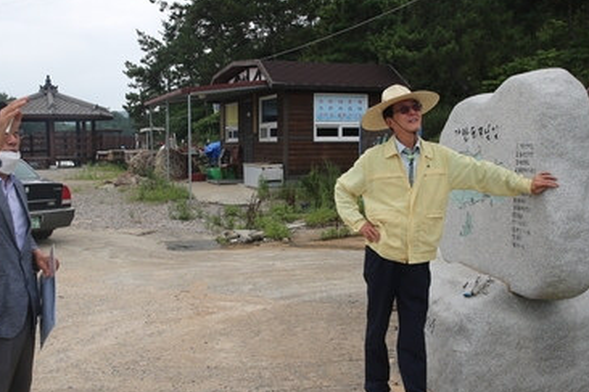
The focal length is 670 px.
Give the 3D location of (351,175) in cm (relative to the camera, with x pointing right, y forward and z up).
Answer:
(31, 372, 11)

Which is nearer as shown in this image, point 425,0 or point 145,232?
point 145,232

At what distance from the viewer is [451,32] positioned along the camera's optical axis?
1980 cm

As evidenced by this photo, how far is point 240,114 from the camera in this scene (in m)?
21.2

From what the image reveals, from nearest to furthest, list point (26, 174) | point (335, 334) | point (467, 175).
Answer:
point (467, 175)
point (335, 334)
point (26, 174)

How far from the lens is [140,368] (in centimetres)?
462

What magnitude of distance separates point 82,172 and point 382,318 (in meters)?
25.9

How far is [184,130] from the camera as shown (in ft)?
121

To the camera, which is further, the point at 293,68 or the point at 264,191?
the point at 293,68

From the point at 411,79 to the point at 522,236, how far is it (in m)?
17.4

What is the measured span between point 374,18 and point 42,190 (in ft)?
51.9

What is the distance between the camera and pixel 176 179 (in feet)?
71.8

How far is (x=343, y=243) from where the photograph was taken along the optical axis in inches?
403

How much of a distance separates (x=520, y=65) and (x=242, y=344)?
47.2ft

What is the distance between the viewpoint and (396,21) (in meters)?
22.7

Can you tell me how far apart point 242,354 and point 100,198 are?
13381mm

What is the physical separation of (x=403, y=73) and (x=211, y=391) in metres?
17.6

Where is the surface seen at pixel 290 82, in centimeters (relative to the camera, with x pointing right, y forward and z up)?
(-12, 1778, 299)

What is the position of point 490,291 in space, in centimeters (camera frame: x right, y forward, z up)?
(116, 403, -57)

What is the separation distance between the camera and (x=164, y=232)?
1171cm

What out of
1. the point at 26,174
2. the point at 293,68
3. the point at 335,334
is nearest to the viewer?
the point at 335,334

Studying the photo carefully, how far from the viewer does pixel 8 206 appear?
2.73 metres
